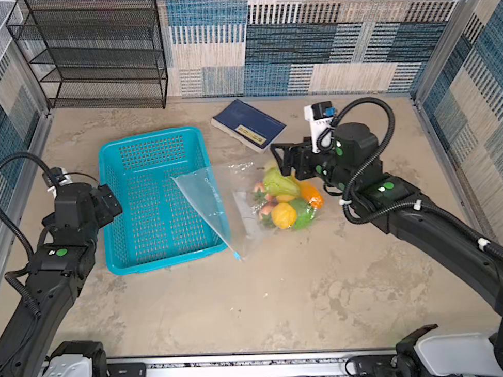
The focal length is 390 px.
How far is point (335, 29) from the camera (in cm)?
108.8
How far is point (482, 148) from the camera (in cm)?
98.6
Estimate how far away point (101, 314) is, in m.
0.833
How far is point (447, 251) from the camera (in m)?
0.515
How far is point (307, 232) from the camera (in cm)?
94.6
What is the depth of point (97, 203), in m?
0.753
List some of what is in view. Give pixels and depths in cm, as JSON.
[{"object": "black wire shelf rack", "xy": [85, 50], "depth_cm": 111.8}, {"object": "blue book", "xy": [248, 125], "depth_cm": 114.4}]
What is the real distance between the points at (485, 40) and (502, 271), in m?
0.714
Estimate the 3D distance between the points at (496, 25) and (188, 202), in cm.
82.2
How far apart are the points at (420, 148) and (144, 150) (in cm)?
77.8
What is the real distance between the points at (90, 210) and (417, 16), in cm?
95.8
